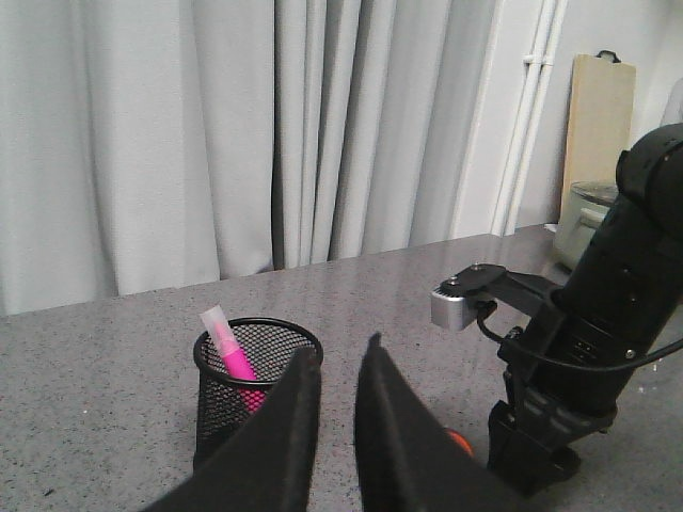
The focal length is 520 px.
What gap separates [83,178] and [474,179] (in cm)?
68.9

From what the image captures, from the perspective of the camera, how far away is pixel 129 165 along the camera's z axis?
0.591 meters

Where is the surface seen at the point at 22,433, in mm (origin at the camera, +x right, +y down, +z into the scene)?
(-240, 149, 399)

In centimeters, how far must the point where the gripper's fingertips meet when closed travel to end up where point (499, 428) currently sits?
24.6

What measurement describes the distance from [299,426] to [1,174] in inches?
21.18

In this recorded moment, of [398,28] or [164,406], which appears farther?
[398,28]

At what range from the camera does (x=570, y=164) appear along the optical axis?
1126 mm

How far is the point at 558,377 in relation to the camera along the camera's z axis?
0.310 metres

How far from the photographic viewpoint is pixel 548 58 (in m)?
1.004

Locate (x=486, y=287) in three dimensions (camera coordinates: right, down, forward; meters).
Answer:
(0.090, 0.033, 0.331)

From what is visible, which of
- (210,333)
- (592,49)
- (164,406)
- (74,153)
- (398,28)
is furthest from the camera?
(592,49)

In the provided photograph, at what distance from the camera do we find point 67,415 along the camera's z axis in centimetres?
42.4

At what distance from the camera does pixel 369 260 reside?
0.848 meters

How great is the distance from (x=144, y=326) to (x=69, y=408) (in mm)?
141

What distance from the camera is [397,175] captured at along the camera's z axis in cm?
88.7

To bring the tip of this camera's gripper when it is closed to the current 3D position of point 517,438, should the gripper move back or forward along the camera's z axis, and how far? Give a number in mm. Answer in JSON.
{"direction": "forward", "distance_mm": 198}

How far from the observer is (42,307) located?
0.576 meters

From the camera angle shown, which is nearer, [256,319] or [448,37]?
[256,319]

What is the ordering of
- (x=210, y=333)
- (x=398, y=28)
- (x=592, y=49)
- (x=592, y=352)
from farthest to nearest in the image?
(x=592, y=49)
(x=398, y=28)
(x=210, y=333)
(x=592, y=352)

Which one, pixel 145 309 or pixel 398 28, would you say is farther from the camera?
pixel 398 28

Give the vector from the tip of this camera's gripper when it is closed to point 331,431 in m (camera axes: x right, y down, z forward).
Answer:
(-0.009, 0.132, 0.327)

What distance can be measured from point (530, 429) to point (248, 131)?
0.527 m

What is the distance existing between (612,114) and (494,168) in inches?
15.50

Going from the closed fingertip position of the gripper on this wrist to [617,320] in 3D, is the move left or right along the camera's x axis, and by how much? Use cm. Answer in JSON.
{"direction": "right", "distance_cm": 15.4}

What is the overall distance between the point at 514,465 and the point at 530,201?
921 mm

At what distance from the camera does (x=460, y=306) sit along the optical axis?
31.8 cm

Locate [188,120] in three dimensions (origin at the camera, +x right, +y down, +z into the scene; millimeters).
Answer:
(-176, -131, 603)
